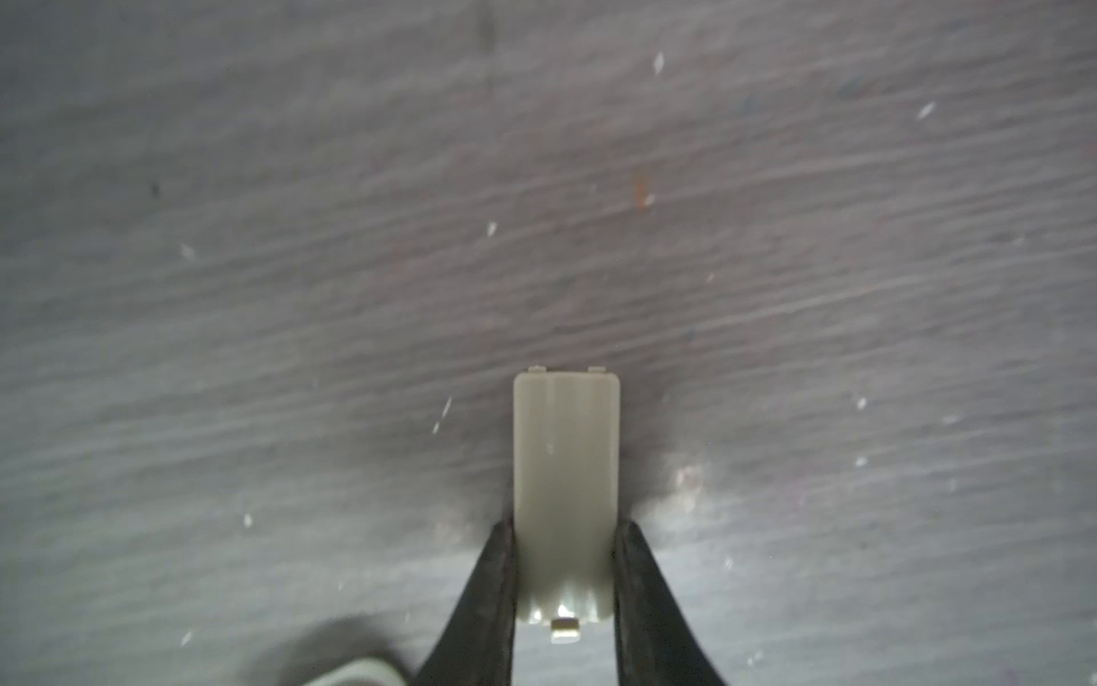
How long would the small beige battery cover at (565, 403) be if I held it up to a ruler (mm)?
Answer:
59 mm
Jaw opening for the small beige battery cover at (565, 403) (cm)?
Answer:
2.3 cm
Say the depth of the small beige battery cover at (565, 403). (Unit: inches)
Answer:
3.4 in
